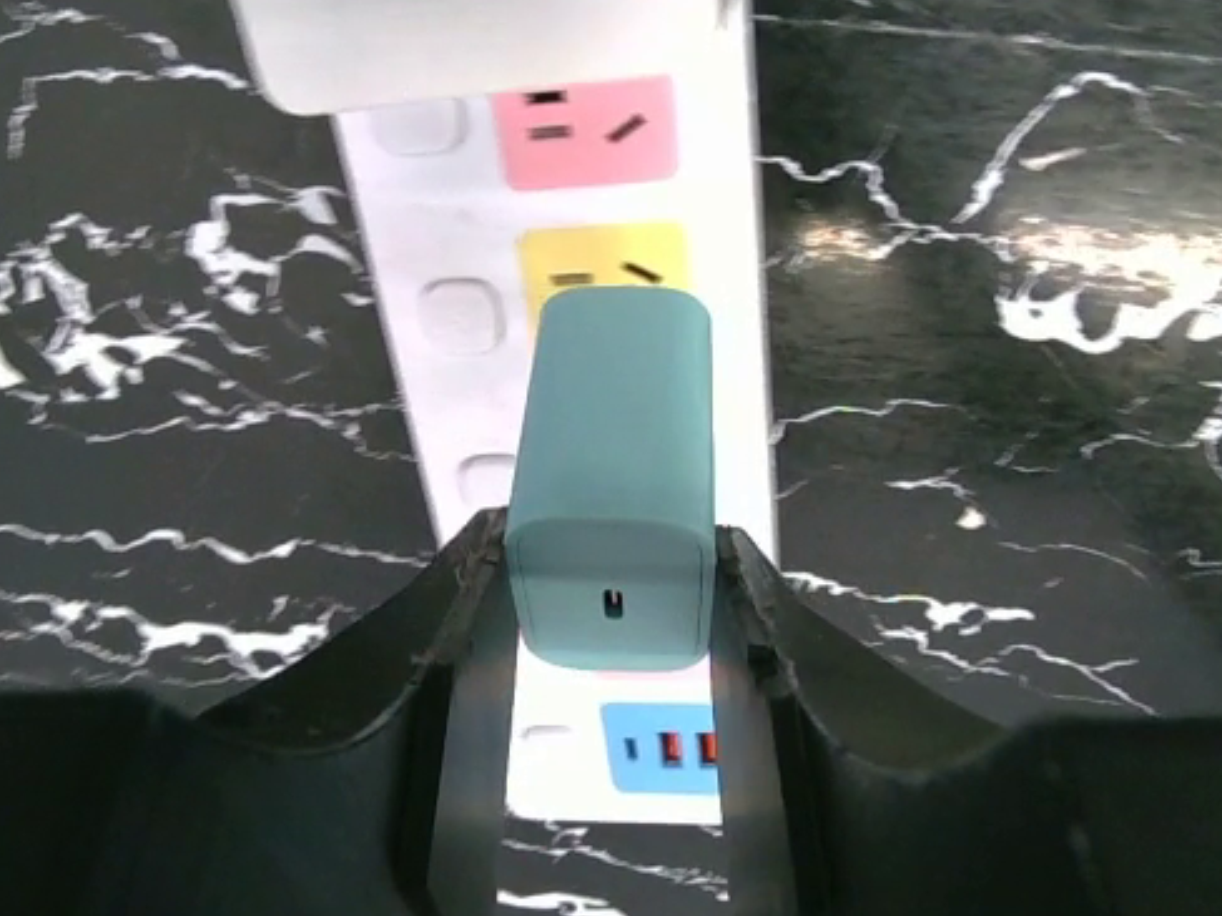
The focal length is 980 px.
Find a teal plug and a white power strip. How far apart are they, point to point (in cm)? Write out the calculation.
Teal plug: pixel (613, 498), depth ≈ 12.3 cm
White power strip: pixel (641, 3), depth ≈ 11.3 cm
Gap in the image plane ≈ 5.8 cm
Depth gap = 12.3 − 11.3 = 1.0 cm
Distance = √(gap in the image plane² + depth gap²) = √(5.8² + 1.0²) = 5.9 cm
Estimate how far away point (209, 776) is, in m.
0.042
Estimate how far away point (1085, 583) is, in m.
0.250
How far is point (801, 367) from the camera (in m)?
0.231
